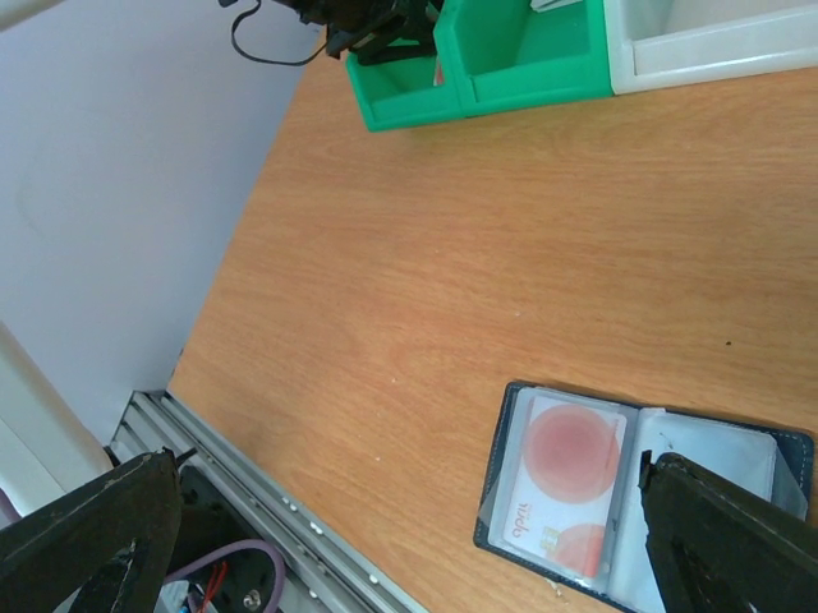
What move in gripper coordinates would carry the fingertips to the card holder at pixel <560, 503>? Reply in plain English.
In the end effector's own frame, reaching the card holder at pixel <560, 503> takes a move of 8.4 cm right, 14.8 cm down and 12.9 cm forward.
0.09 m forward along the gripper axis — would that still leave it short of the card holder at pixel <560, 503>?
yes
